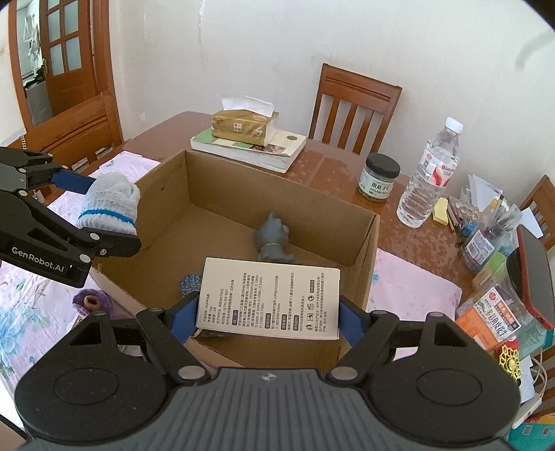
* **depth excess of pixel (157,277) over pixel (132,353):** 10.1 centimetres
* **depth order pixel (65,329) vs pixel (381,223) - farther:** pixel (381,223)
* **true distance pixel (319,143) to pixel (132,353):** 61.2 centimetres
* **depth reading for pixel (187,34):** 112.0 centimetres
